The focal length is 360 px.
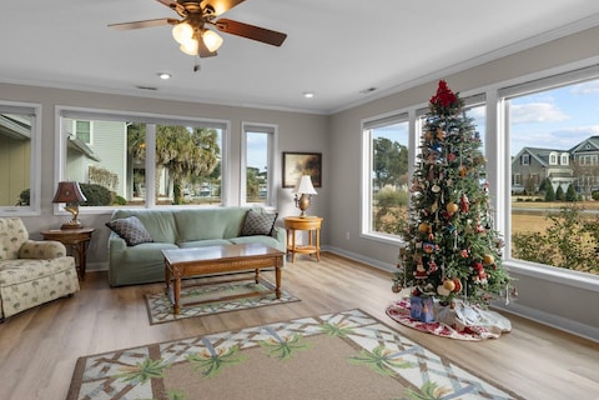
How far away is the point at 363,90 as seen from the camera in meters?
5.30

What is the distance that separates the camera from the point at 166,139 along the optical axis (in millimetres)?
5515

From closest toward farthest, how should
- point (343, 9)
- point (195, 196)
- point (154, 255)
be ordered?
point (343, 9), point (154, 255), point (195, 196)

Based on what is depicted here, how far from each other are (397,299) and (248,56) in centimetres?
310

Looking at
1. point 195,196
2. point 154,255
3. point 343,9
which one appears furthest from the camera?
point 195,196

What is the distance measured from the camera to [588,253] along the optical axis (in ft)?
10.9

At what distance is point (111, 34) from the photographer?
10.5 ft

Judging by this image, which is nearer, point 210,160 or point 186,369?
point 186,369

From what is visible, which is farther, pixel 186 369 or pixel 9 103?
pixel 9 103

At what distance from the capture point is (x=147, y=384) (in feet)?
7.44

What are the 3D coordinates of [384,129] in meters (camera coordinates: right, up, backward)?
(1.31, 1.10, -5.62)

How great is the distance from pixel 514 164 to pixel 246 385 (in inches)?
131

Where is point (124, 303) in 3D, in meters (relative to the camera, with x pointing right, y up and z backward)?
(-1.84, -1.07, -3.73)

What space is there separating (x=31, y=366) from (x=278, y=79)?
387cm

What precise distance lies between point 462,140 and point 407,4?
50.6 inches

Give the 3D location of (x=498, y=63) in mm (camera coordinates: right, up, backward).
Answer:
(2038, 1414, -3771)

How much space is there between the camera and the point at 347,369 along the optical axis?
2.56 m

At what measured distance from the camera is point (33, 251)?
12.5ft

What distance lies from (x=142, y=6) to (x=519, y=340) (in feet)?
13.2

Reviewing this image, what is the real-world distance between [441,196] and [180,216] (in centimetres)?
358

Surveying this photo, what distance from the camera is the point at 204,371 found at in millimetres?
2443

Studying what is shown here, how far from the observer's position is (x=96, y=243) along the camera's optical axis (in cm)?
503

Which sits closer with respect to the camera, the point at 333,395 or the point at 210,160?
the point at 333,395
